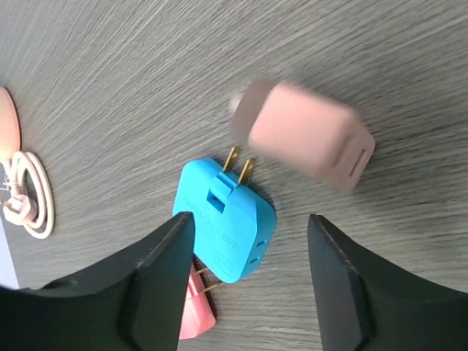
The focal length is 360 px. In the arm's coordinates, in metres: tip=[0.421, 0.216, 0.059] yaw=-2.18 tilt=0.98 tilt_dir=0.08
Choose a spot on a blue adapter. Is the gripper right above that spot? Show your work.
Blue adapter: at (235, 220)
Going straight down, the gripper lands at: (304, 208)
Gap right in the picture ≈ -0.033 m
Gap up in the picture ≈ -0.009 m
Picture right, in the arm's axes = (cos(yaw), sin(yaw)) = (cos(-2.18), sin(-2.18)) = (-0.572, -0.820)
Picture up, in the arm's axes = (-sin(yaw), cos(yaw)) = (0.820, -0.572)
Move = gap right · picture right + gap up · picture up = -0.033 · (-0.572, -0.820) + (-0.009) · (0.820, -0.572) = (0.011, 0.032) m
Target = tip + move = (0.421, 0.216) + (0.011, 0.032) = (0.432, 0.248) m
Distance to move = √(0.011² + 0.032²) = 0.034 m
Lined up (within 0.02 m)? 0.034 ≥ 0.02, so no
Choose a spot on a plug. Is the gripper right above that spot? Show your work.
Plug: at (19, 209)
Going straight down, the gripper lands at: (304, 208)
Gap right in the picture ≈ -0.421 m
Gap up in the picture ≈ -0.075 m
Picture right, in the arm's axes = (cos(yaw), sin(yaw)) = (cos(-2.18), sin(-2.18)) = (-0.572, -0.820)
Picture up, in the arm's axes = (-sin(yaw), cos(yaw)) = (0.820, -0.572)
Move = gap right · picture right + gap up · picture up = -0.421 · (-0.572, -0.820) + (-0.075) · (0.820, -0.572) = (0.179, 0.388) m
Target = tip + move = (0.421, 0.216) + (0.179, 0.388) = (0.600, 0.604) m
Distance to move = √(0.179² + 0.388²) = 0.427 m
Lined up (within 0.02 m)? 0.427 ≥ 0.02, so no
